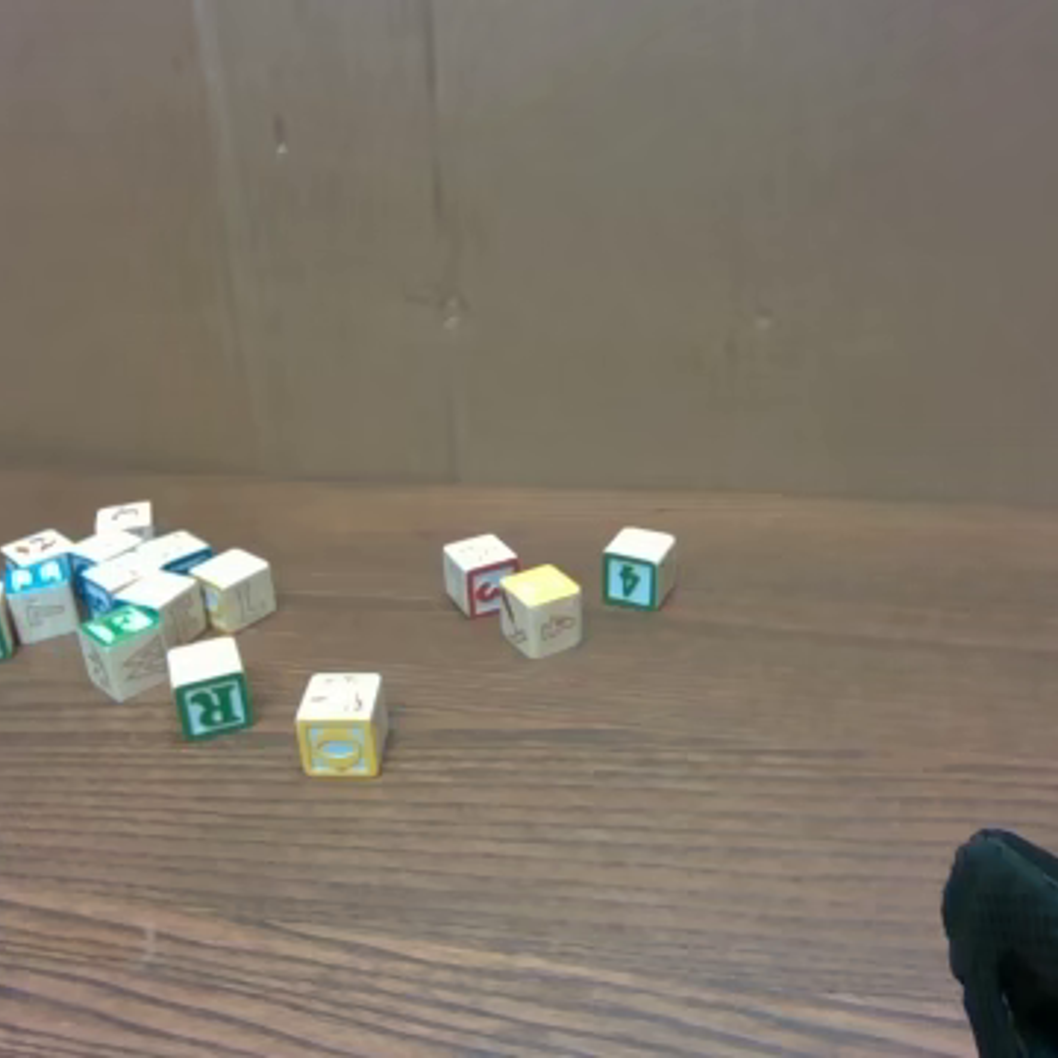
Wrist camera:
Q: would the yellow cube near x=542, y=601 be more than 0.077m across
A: No.
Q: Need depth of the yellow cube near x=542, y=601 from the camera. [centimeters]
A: 44.2cm.
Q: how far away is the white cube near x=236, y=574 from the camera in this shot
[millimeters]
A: 484mm.
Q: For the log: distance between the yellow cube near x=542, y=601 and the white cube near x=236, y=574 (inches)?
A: 6.2in.
